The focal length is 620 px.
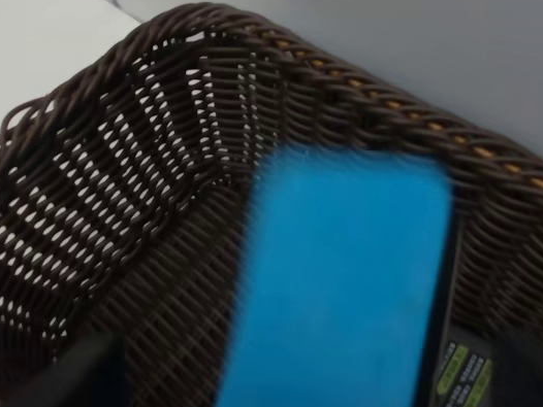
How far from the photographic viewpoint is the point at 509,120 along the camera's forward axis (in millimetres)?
324

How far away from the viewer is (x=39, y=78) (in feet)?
1.699

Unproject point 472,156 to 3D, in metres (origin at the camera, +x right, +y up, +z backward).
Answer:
(0.091, 0.022, -0.281)

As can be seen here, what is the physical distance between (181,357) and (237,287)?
5.5 cm

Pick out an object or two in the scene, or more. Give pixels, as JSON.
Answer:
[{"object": "eraser", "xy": [337, 294]}, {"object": "dark green pump bottle", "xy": [466, 386]}]

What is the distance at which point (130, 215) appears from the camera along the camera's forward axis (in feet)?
1.318

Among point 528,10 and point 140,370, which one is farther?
point 140,370

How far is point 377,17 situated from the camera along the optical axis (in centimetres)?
33.5

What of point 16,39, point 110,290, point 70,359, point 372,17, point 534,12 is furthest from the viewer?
point 16,39

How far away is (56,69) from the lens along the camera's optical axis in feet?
1.710

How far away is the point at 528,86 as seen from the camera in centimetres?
29.9

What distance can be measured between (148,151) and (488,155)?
0.207 m

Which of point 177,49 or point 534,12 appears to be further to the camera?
point 177,49

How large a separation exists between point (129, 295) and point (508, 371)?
32.0 cm

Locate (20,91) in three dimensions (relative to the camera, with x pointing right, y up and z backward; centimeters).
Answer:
(-20.3, 9.1, -51.4)

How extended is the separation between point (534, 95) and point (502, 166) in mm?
50

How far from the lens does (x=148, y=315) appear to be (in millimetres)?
398

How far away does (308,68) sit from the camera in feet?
1.025
